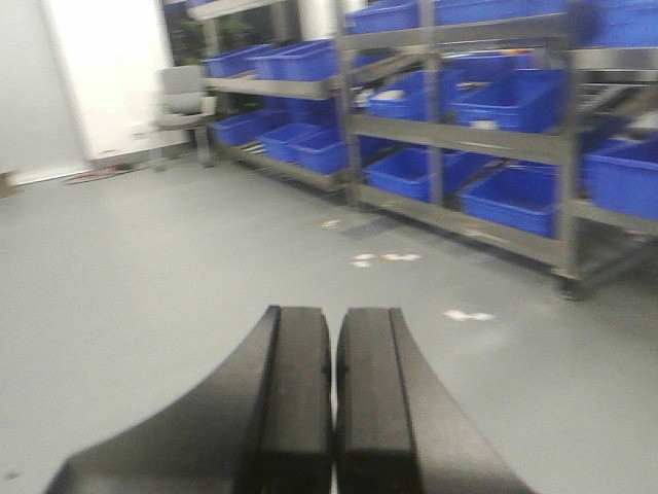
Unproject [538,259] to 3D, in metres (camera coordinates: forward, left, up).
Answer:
(2.096, -0.904, -0.146)

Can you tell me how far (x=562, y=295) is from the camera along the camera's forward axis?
6.180ft

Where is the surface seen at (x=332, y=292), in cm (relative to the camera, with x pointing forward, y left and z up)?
(209.3, -6.5, -28.3)

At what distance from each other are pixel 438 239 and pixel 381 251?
29.3cm

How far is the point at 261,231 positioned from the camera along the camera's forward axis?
9.407 feet

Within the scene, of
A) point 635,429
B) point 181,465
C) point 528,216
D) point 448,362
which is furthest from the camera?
point 528,216

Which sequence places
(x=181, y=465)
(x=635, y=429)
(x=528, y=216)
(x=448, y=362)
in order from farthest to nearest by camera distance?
(x=528, y=216)
(x=448, y=362)
(x=635, y=429)
(x=181, y=465)

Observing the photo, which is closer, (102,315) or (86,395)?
(86,395)

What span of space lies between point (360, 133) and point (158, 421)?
9.298 feet

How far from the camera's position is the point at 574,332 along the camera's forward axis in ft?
5.46

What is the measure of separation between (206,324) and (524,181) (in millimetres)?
1569

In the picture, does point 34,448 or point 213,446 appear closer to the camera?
point 213,446

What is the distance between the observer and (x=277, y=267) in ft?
7.83

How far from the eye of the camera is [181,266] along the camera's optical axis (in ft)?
8.30

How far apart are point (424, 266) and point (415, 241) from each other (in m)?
0.27

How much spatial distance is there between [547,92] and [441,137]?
493 millimetres

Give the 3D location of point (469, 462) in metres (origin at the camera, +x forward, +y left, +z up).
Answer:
(0.070, -0.021, -0.032)

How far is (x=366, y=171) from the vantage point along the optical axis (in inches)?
113.17

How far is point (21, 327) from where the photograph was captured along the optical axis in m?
2.13

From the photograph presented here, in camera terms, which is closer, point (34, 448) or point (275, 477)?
point (275, 477)

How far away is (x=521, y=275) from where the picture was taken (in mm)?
2056

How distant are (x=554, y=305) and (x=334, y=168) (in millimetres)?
1630

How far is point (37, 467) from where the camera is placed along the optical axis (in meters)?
1.37
